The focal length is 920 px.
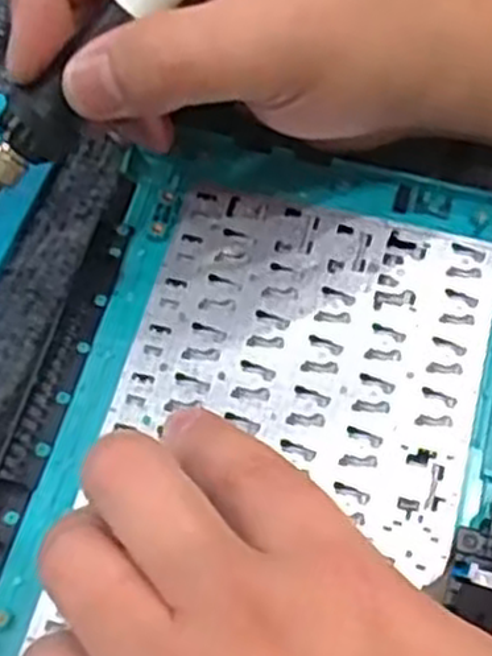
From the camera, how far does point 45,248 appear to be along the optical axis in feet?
1.058

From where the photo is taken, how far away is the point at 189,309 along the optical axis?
30.5 cm

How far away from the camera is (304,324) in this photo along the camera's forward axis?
30.1 centimetres

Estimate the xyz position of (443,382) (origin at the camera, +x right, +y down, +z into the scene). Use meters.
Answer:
(0.063, 0.017, 0.290)

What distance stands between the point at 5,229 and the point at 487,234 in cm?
16.5

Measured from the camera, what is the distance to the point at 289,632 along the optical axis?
0.613 feet

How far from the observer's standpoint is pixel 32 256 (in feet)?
1.054

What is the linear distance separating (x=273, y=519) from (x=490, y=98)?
159 millimetres

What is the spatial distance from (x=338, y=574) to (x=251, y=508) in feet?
0.115

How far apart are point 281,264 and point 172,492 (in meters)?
0.123

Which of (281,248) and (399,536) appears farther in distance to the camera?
(281,248)

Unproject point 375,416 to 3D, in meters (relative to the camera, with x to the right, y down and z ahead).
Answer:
(0.040, 0.028, 0.284)

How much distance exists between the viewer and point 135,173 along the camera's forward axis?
33.5 cm

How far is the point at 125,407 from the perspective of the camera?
0.288 meters

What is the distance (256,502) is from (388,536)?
57mm

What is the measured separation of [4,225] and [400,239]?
13.5 cm

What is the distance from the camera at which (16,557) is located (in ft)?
0.872

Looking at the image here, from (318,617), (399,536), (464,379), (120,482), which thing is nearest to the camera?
(318,617)

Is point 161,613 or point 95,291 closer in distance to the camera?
point 161,613

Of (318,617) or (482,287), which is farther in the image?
(482,287)

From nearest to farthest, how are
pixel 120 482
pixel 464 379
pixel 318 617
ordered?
pixel 318 617 → pixel 120 482 → pixel 464 379

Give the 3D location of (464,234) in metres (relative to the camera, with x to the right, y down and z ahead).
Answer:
(0.076, -0.032, 0.321)

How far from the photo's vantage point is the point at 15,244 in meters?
0.324
